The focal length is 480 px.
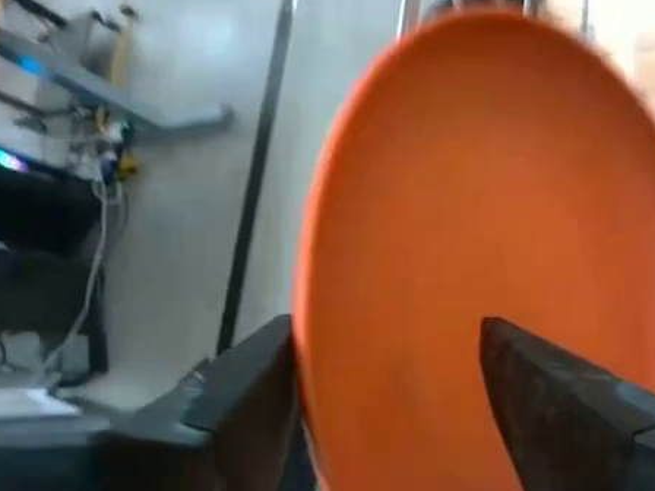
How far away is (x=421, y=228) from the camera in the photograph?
0.132 m

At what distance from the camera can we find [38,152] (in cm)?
245.6

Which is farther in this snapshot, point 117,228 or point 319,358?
point 117,228

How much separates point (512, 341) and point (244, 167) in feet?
5.327

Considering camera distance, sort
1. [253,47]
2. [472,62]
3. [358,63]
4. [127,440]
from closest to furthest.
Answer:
[127,440] → [472,62] → [358,63] → [253,47]

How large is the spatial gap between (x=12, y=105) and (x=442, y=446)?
9.275 feet

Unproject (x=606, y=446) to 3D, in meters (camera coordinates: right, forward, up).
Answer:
(0.037, 0.061, -0.027)

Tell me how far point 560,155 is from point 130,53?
249.6cm

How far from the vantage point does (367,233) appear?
4.72 inches

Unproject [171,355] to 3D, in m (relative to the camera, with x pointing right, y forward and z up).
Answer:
(-0.536, 1.652, -0.382)

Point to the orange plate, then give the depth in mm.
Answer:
(519, 221), 154 mm

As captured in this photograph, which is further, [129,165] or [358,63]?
[129,165]

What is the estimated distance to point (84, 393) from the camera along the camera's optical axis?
6.252ft

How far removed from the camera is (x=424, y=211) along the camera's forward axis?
13.3cm

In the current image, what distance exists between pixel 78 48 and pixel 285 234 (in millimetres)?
1671

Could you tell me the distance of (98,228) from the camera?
6.771ft

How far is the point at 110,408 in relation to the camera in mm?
1784

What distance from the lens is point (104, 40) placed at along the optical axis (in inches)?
94.68
